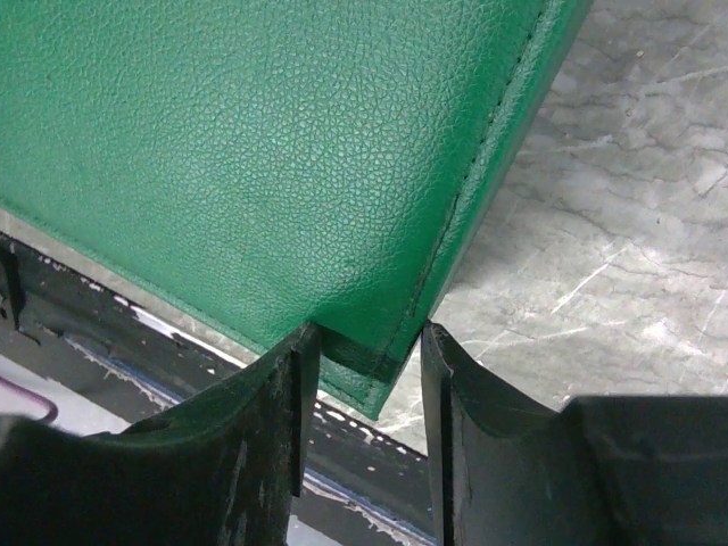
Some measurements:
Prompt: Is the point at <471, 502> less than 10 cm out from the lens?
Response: yes

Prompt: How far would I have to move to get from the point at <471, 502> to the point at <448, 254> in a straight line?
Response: 7.2 cm

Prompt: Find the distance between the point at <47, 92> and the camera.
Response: 15.7 cm

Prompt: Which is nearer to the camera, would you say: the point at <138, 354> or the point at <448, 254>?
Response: the point at <448, 254>

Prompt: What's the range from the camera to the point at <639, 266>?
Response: 18.6 cm

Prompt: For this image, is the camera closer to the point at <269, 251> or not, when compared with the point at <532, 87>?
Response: no

